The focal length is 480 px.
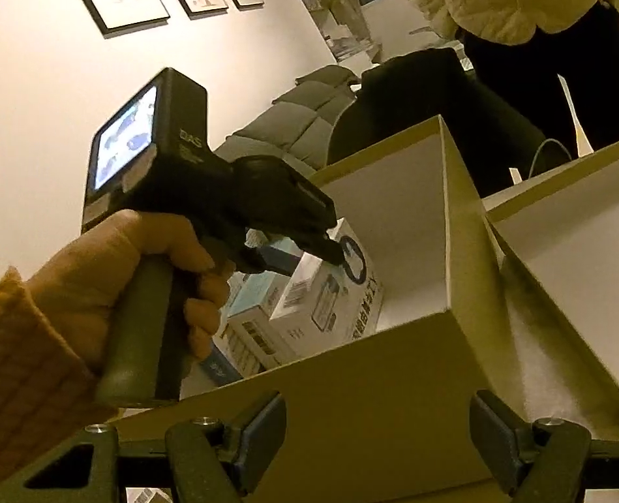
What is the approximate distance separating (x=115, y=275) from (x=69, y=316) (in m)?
0.03

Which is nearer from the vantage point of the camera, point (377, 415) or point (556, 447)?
point (556, 447)

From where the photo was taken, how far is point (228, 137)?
1.92 meters

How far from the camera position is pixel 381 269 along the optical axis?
1.604 feet

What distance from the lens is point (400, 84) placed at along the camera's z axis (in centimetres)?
92.5

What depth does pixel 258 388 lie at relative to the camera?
21.5 centimetres

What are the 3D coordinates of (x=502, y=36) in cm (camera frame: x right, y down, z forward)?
(34.7, -41.1, 80.4)

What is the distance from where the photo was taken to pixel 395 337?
7.32 inches

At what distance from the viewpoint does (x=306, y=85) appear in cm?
285.2

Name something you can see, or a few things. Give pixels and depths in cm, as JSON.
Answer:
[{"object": "white box", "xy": [327, 296], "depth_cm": 36.4}]

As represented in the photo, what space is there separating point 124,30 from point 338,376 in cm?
184.1

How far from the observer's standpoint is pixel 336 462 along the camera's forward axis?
0.778 feet

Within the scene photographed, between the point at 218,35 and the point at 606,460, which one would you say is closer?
the point at 606,460

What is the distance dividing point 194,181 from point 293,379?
116mm

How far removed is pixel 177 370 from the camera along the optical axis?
0.24m

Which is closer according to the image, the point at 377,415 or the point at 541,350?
the point at 377,415

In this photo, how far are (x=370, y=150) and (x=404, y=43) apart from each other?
4179mm

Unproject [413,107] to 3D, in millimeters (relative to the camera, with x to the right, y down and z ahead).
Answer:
(199, -287, 929)
